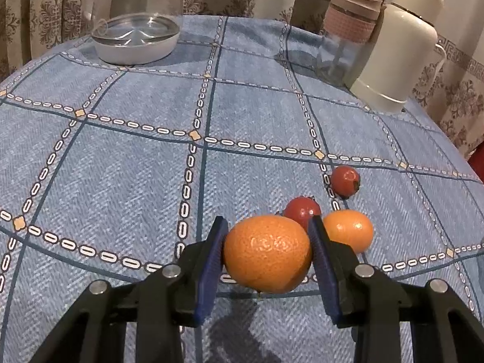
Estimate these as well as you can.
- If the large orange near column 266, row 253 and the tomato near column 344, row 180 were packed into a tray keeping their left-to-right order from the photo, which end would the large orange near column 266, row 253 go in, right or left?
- left
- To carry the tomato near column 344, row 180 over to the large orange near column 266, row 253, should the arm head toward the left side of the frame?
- yes
